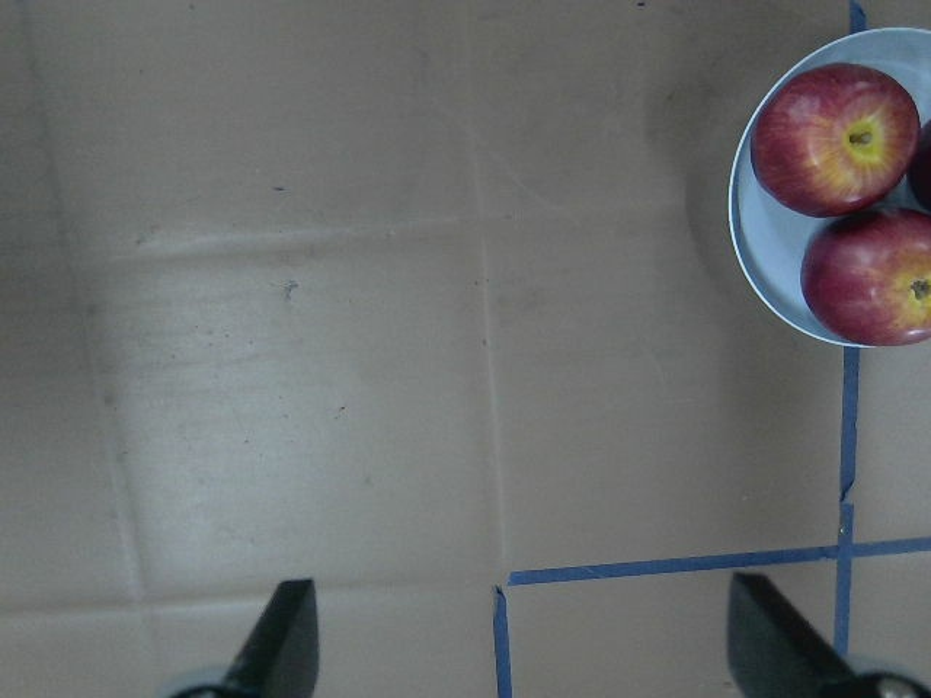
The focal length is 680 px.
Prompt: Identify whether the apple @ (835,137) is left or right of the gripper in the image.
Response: right

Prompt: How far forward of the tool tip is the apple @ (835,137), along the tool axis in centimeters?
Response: 19.4 centimetres

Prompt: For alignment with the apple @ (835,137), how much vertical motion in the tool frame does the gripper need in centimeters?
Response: 14.6 centimetres up

